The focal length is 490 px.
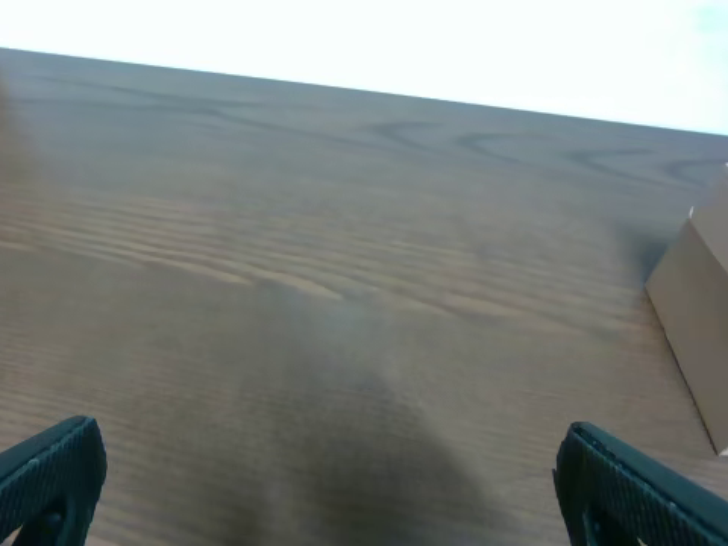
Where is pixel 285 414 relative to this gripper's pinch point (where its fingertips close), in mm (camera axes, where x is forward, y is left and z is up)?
(165, 34, -42)

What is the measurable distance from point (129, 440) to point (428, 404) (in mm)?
158

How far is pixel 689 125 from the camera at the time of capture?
580 mm

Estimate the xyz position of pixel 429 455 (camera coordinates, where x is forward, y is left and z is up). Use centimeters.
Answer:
(25.2, -3.3, -9.3)

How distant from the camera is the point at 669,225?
43.3 cm

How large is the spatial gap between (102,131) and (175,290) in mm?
244

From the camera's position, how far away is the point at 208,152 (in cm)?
44.8

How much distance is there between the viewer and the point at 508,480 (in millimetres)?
247

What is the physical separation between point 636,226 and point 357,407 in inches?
11.86

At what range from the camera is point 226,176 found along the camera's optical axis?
421 millimetres

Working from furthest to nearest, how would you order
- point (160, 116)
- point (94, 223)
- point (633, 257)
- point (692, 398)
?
point (160, 116), point (633, 257), point (94, 223), point (692, 398)

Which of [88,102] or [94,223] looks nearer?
[94,223]

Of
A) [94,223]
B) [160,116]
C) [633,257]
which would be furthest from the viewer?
[160,116]

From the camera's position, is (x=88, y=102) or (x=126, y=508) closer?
(x=126, y=508)

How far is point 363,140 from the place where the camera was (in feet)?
1.617

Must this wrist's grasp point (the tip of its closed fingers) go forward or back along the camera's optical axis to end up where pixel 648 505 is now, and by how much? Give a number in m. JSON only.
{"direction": "back", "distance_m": 0.022}

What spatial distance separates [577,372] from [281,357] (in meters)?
0.176

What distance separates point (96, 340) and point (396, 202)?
0.250 m

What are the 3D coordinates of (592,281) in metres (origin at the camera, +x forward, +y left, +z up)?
(0.366, -0.164, -0.006)

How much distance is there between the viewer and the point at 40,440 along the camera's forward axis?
7.7 cm

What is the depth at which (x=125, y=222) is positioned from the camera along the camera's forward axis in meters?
0.362

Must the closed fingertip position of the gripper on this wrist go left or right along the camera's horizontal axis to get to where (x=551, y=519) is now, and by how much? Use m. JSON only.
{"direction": "right", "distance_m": 0.095}

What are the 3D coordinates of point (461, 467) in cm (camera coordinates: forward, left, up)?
(24.9, -4.9, -9.7)

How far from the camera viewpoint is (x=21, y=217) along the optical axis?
1.163ft

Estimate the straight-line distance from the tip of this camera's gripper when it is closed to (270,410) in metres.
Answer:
0.175

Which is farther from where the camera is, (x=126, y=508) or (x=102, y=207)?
(x=102, y=207)

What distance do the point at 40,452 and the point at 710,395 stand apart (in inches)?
12.61
